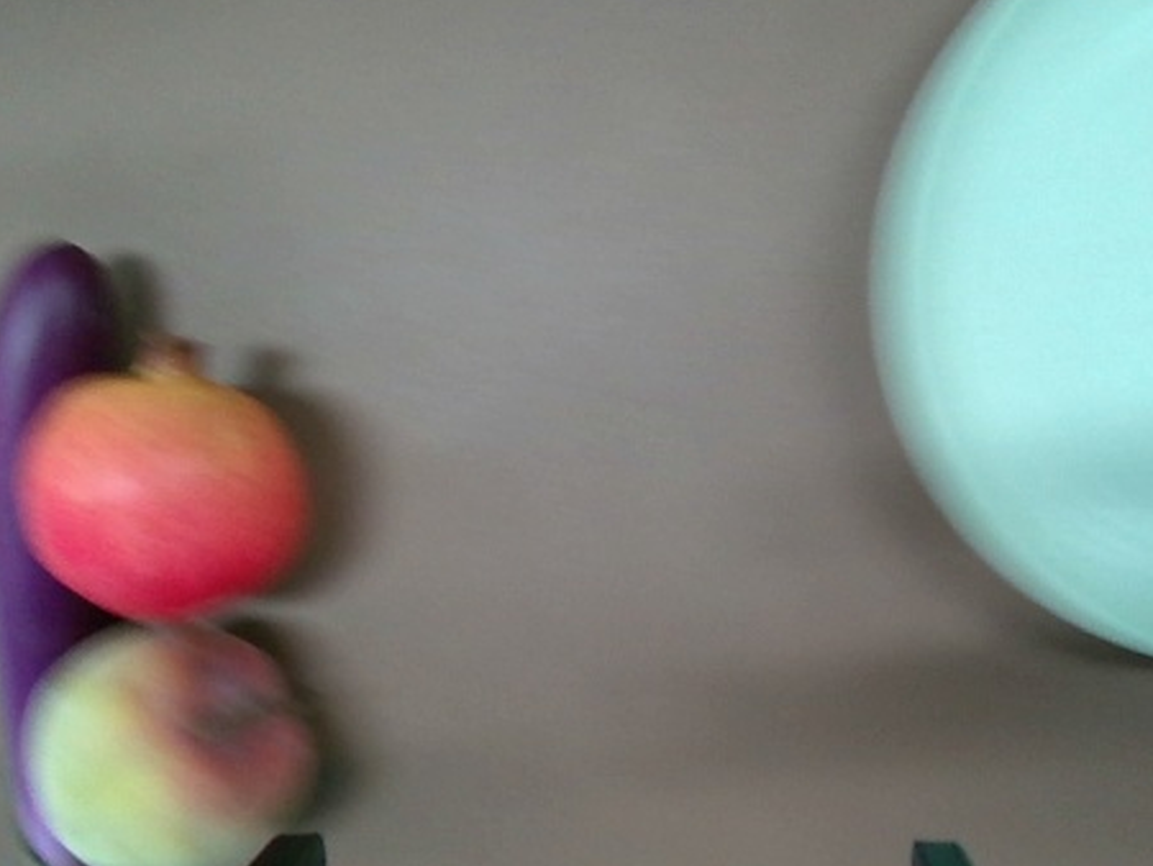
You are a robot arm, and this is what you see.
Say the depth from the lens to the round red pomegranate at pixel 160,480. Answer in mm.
296 millimeters.
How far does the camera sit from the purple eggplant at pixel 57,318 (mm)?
322 millimeters.
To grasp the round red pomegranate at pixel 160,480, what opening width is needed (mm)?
85 millimeters.
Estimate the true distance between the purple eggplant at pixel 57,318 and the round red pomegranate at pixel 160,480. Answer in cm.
7.7 centimeters.
